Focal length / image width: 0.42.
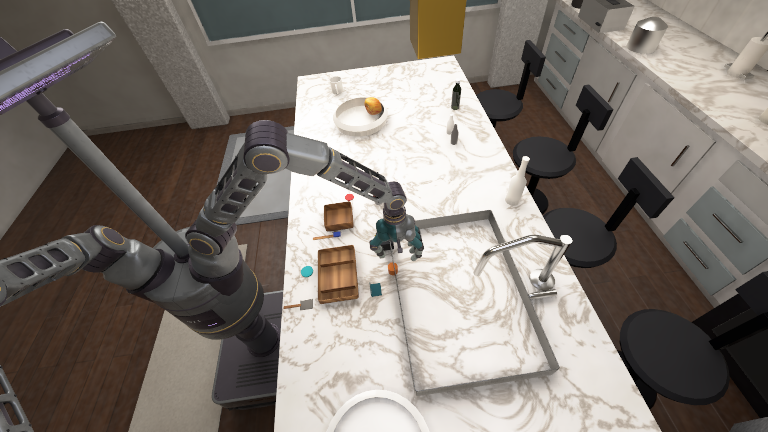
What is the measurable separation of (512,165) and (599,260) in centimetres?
65.7

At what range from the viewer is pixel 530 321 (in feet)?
4.350

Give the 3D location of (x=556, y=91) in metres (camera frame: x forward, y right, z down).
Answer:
(3.638, 1.852, -1.337)

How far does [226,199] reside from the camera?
3.186ft

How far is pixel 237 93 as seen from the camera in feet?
12.820

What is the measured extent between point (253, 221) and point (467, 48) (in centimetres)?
298.9

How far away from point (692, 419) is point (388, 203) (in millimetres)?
2183

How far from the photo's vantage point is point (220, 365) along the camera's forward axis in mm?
1967

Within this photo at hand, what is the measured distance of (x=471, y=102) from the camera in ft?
7.472

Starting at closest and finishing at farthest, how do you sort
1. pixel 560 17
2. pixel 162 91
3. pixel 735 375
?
1. pixel 735 375
2. pixel 560 17
3. pixel 162 91

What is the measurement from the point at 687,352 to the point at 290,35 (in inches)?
154.10

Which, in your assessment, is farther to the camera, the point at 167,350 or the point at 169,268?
the point at 167,350

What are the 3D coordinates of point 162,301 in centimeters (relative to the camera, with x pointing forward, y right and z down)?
(122.9, -80.3, 31.0)

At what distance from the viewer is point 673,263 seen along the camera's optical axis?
2.462 metres

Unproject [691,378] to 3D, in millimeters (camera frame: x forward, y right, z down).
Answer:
(1373, 1246, 658)

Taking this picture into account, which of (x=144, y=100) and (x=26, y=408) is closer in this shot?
(x=26, y=408)

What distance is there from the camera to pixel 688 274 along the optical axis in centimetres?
239.4

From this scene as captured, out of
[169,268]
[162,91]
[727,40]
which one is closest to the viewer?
[169,268]

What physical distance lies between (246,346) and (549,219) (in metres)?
1.920

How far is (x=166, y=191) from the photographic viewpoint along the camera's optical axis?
131.47 inches

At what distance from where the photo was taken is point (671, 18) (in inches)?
114.43

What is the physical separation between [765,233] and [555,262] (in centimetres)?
158.4
